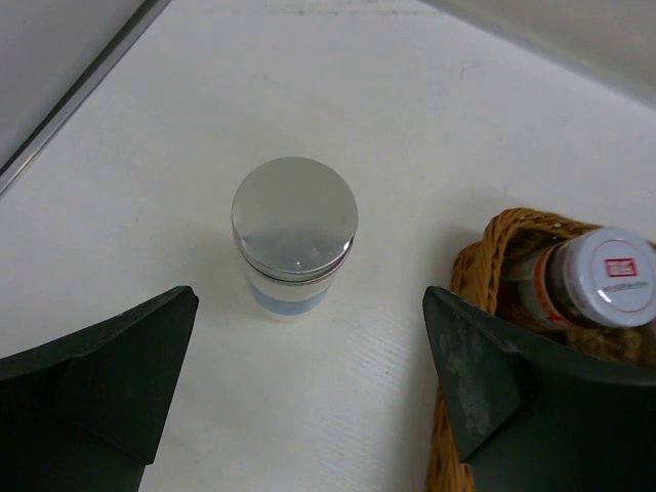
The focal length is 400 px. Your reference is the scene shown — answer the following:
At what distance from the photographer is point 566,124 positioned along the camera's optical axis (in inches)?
15.72

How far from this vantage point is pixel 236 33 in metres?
0.389

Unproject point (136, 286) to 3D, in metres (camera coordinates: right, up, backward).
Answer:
(-0.142, -0.027, -0.308)

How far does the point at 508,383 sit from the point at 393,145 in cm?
31.6

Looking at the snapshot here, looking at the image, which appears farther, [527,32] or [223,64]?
[527,32]

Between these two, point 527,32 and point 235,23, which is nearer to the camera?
point 235,23

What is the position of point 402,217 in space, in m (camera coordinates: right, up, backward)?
(0.071, 0.030, -0.349)

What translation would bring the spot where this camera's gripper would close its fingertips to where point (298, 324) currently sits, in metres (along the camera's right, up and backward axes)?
(-0.012, -0.040, -0.164)

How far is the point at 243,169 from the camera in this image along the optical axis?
1.137 ft

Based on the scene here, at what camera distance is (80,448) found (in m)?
0.082

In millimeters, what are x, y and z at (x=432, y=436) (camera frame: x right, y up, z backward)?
(83, -138, -296)

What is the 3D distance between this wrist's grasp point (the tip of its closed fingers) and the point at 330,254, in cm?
3.1

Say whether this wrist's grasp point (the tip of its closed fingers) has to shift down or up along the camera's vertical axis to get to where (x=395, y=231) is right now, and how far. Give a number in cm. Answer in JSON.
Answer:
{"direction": "up", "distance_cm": 3.4}

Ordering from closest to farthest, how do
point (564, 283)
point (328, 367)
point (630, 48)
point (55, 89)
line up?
1. point (564, 283)
2. point (328, 367)
3. point (55, 89)
4. point (630, 48)

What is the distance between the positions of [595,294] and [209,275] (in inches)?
10.37

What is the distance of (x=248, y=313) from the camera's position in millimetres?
311

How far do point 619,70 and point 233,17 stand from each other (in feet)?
1.358

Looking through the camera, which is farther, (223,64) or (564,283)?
(223,64)

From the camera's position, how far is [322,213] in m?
0.180

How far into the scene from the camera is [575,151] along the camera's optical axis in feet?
1.280

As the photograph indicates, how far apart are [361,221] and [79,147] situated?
0.249 meters

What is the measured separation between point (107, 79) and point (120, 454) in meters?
0.363

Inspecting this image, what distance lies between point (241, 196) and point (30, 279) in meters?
0.228

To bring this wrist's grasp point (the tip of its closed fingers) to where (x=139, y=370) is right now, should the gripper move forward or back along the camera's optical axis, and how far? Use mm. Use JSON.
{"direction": "back", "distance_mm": 42}

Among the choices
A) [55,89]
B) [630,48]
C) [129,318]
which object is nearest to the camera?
[129,318]

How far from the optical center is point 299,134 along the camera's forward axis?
0.363 m

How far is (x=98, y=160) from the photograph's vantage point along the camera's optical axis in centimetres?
33.6
